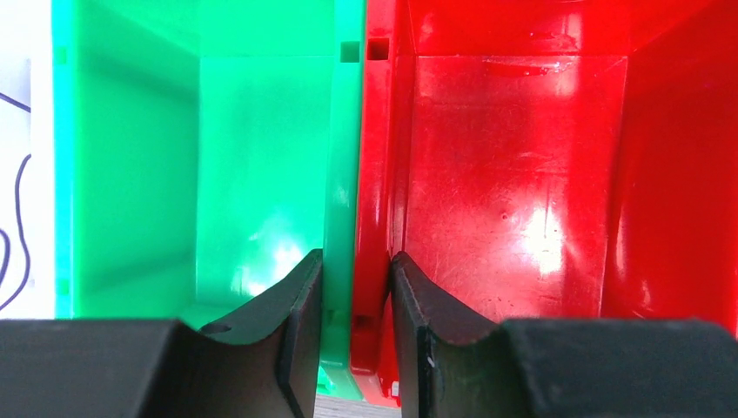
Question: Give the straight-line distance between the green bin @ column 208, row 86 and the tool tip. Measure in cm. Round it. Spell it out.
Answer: fourteen centimetres

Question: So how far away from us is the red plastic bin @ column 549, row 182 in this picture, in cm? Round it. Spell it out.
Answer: nineteen centimetres

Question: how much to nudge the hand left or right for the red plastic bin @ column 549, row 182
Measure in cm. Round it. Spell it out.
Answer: right ten centimetres

